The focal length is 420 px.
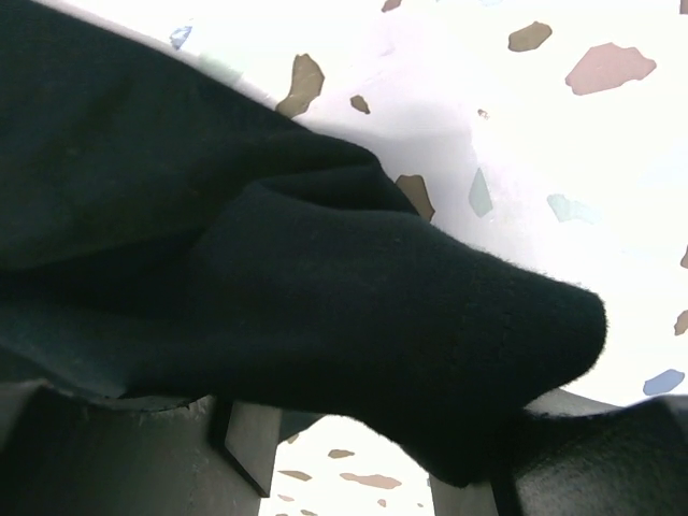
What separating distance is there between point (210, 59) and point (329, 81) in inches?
1.30

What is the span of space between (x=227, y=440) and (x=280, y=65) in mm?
94

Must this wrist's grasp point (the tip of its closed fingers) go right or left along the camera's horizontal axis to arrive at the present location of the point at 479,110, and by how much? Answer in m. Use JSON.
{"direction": "right", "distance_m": 0.036}

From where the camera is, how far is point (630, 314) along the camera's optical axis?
147 millimetres

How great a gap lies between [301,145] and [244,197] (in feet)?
0.076

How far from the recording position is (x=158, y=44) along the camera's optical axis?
0.113 m

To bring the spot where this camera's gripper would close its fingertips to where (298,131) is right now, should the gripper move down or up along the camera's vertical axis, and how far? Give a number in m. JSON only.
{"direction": "up", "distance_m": 0.056}

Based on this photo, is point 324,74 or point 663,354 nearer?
point 324,74

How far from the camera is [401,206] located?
0.128 m

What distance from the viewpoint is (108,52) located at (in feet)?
0.371

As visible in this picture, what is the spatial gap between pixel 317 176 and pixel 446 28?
0.051 metres

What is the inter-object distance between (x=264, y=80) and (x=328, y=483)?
19.4 cm

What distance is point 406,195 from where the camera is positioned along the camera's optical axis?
13.1 cm

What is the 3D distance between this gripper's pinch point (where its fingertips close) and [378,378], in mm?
69

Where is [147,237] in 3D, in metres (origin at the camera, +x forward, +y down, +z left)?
(0.140, -0.009, 0.068)

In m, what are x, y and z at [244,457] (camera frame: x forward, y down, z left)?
(0.086, 0.040, 0.022)

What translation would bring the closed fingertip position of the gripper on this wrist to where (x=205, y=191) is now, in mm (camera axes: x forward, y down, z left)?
(-18, -41, 44)

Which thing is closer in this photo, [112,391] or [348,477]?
[112,391]

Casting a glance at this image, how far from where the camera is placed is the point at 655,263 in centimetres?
13.6

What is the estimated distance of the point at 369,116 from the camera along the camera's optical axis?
119 millimetres

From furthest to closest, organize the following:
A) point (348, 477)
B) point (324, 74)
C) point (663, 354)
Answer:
1. point (348, 477)
2. point (663, 354)
3. point (324, 74)

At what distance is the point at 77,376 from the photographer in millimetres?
132

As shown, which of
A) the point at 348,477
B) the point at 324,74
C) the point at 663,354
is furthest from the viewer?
the point at 348,477

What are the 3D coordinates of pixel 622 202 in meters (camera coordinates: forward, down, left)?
(0.126, -0.019, -0.081)

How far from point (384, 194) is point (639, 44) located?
0.242 feet

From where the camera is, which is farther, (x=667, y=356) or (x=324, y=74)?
(x=667, y=356)

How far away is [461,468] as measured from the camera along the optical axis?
77 millimetres
